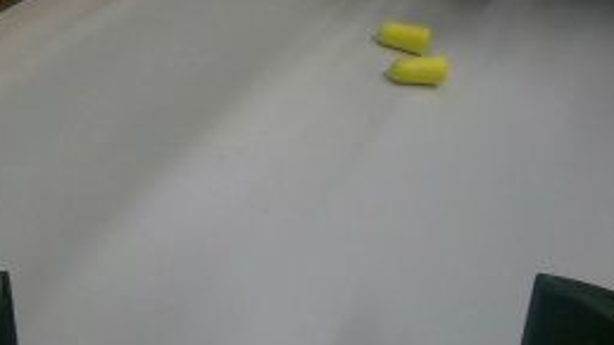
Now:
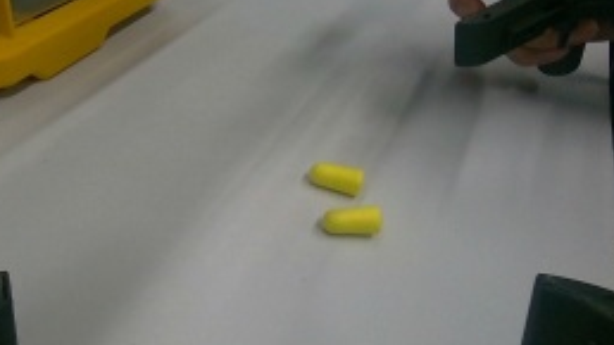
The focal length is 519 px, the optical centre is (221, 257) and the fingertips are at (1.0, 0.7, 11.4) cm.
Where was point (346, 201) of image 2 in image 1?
[412, 56]
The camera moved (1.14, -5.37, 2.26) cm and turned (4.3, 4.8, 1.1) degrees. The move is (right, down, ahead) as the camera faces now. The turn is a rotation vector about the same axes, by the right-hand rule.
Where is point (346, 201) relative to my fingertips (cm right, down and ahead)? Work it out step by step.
In image 1: (412, 56)
Lens distortion: small
Corrected for the turn = (412, 56) rotated by (-4.3, -4.8, -1.1) degrees = (357, 101)
Disparity in y = 101 − 201 = -100 px
Pixels from centre = 101 − 257 = -156 px
Depth = (focal length × move down − pixels from centre × move ahead) / disparity = (519 × (-5.37) − (-156) × 2.26) / (-100) = (-2787.03 − (-352.56)) / (-100) = -2434.47 / (-100) = 24.3 cm
Right of the camera = (x − centre x) × depth / focal length = (346 − 221) × 24.3 / 519 = 5.9 cm
Down from the camera = (y − centre y) × depth / focal length = (201 − 257) × 24.3 / 519 = -2.6 cm
From the fingertips = (right, down, depth) − fingertips = (5.9, -2.6, 24.3) − (1.0, 0.7, 11.4) = (4.9, -3.3, 12.9) cm
Between the fingers? no
